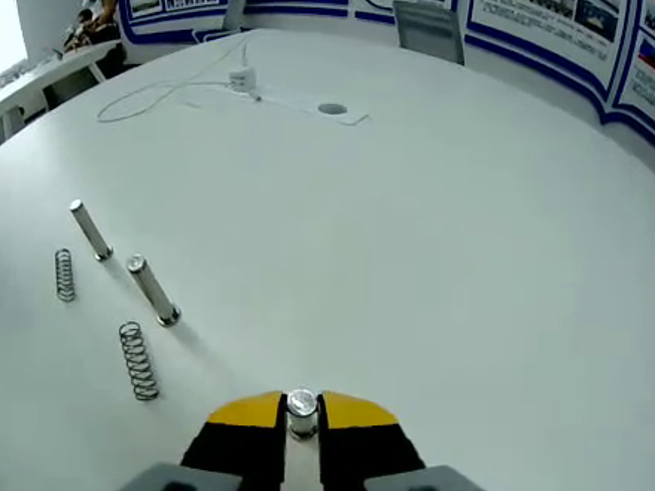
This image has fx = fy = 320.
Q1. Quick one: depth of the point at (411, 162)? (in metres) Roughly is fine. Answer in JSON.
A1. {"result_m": 0.33}

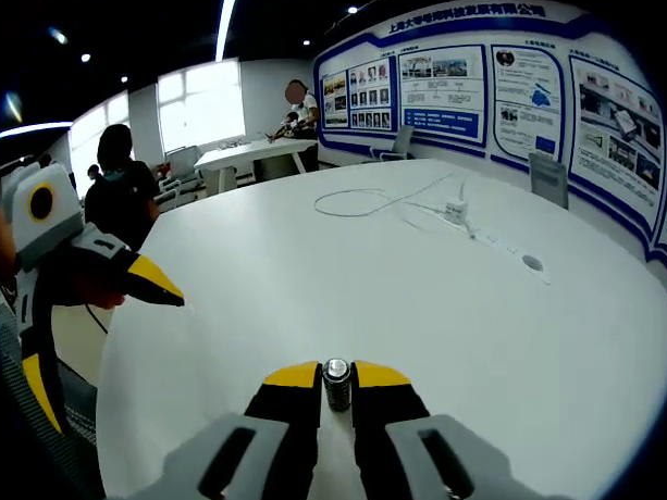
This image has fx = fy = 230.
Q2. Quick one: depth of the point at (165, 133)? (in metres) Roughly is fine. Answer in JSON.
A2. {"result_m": 2.99}

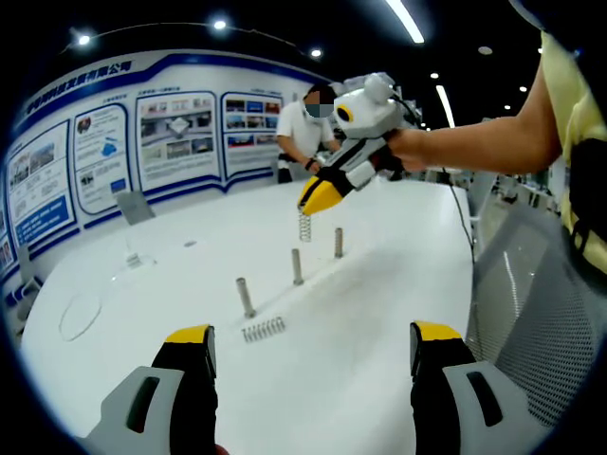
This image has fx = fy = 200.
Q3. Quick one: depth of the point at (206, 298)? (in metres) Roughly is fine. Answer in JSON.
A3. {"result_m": 0.28}

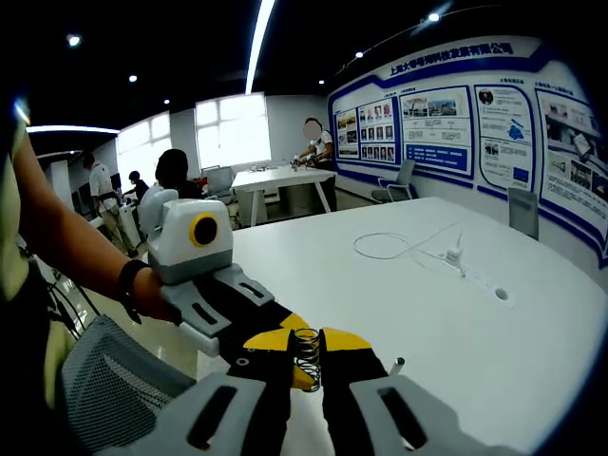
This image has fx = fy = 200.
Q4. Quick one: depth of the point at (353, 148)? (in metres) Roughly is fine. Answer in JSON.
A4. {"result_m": 3.77}

